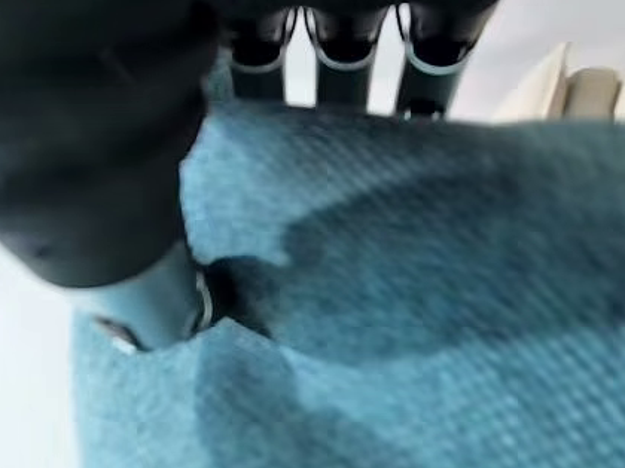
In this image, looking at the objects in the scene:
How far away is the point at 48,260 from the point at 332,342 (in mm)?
50

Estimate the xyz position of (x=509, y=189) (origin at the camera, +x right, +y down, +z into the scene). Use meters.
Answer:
(0.036, -0.008, 0.086)

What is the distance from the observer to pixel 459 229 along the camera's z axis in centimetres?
8.6

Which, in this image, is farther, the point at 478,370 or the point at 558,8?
the point at 558,8

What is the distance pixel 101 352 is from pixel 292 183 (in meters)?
0.06

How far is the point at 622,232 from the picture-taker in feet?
0.26

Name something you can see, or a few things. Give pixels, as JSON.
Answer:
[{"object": "cushion", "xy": [476, 340]}]

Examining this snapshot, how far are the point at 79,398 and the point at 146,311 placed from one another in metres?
0.03

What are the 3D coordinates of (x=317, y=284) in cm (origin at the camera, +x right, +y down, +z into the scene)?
(0.1, 1.0, 9.0)

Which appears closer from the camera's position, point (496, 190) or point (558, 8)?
point (496, 190)

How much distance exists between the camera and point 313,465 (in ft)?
0.26

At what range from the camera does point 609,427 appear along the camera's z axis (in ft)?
0.23

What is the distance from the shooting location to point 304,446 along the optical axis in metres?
0.08

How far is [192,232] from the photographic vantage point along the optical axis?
105 millimetres

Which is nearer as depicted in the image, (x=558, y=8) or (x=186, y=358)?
(x=186, y=358)

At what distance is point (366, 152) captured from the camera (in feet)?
0.32

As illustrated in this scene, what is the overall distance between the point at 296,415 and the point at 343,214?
3.8 cm

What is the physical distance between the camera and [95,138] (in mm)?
58
